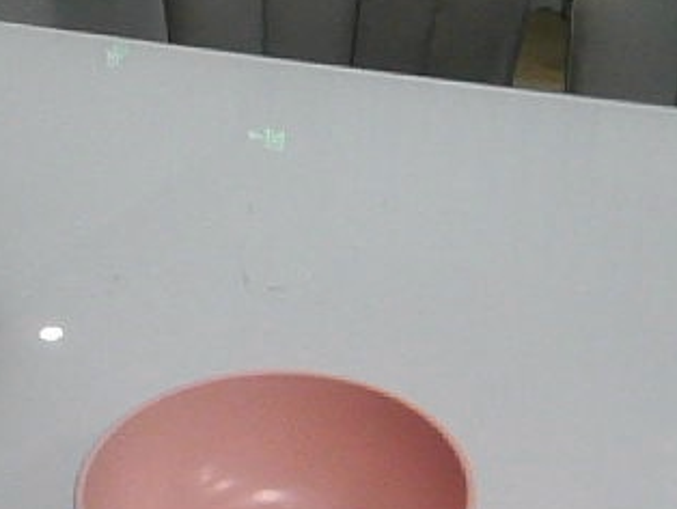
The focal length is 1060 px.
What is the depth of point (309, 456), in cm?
42.1
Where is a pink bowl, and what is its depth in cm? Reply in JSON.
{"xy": [300, 482], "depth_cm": 42.2}
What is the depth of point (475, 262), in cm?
62.8
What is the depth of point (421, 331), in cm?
56.1
